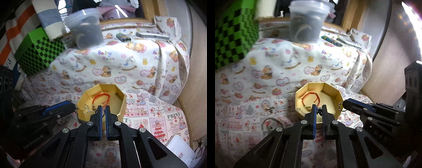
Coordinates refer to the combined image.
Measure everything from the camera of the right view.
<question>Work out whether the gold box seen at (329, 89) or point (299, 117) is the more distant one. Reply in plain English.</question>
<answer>For the gold box seen at (329, 89) versus point (299, 117), the deeper object is the gold box seen at (329, 89).</answer>
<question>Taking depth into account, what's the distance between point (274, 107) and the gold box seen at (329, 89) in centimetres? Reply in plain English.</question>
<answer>The distance of point (274, 107) from the gold box seen at (329, 89) is about 16.7cm.</answer>
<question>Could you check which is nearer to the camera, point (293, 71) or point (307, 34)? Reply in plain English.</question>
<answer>Measured from the camera, the closer of point (293, 71) and point (307, 34) is point (307, 34).</answer>
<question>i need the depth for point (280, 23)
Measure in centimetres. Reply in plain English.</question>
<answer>The distance from the camera to point (280, 23) is 16.3cm.</answer>
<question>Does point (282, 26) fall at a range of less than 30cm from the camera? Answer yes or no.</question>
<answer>Yes</answer>
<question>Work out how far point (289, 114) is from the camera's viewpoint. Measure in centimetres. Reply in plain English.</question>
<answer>From the lens, point (289, 114) is about 18.7cm away.</answer>
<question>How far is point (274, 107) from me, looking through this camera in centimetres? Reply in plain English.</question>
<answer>Measured from the camera, point (274, 107) is 18.7cm away.</answer>
